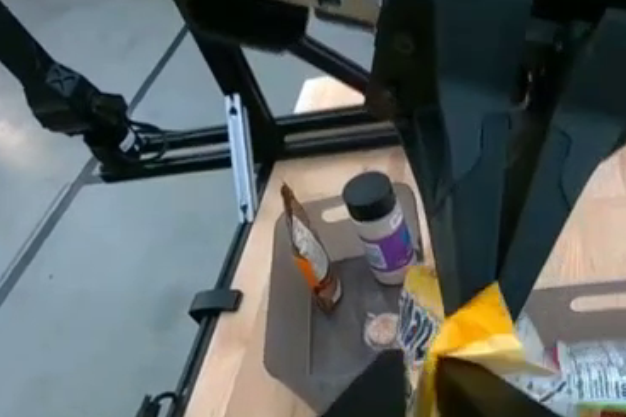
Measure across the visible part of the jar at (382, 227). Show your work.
Real size ~ 4.3 cm
Opposite edges: (359, 236), (404, 219)
Apparent size = sqrt((404 - 359)**2 + (236 - 219)**2) = 48 px
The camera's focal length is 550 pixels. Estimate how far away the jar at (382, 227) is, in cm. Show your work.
Distance = focal length * real size / apparent size = 550 * 4.3 / 48 = 49.3 cm
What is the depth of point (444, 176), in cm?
12.9
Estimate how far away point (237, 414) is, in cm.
51.5
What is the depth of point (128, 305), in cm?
192.9
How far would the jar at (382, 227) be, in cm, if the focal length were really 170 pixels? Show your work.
Distance = focal length * real size / apparent size = 170 * 4.3 / 48 = 15.2 cm
